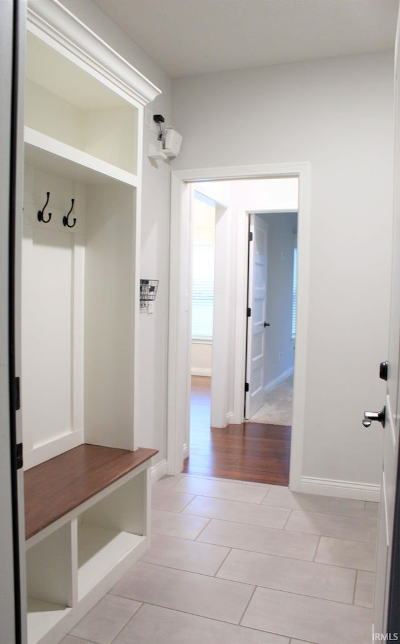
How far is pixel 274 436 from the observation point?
4.73 metres

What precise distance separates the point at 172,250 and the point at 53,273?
54.7 inches

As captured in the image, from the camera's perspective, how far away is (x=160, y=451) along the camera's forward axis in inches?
144

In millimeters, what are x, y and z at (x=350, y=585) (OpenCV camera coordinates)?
(676, 1187, 2326)

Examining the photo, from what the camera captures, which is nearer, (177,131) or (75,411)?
(75,411)

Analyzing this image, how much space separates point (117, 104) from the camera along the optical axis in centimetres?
252

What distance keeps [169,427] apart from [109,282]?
1477 mm

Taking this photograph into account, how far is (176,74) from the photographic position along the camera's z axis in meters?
3.60

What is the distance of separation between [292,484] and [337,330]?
107cm

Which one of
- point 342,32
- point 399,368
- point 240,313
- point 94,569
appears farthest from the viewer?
point 240,313

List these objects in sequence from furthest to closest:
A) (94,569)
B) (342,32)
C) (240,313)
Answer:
(240,313) > (342,32) > (94,569)

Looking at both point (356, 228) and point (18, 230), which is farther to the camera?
point (356, 228)

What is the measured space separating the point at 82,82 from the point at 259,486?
2659 millimetres

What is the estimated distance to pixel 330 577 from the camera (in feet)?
7.85

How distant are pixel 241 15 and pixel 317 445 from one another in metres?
2.60

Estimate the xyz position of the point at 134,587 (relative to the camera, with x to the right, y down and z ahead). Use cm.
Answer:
(-29, 117, 227)

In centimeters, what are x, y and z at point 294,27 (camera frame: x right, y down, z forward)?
(53, -166, 290)

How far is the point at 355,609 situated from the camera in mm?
2146

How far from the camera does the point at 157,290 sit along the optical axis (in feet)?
11.6

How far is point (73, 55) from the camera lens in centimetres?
206

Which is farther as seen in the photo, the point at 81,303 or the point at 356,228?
the point at 356,228

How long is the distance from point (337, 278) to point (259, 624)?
81.1 inches

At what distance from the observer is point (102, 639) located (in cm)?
193
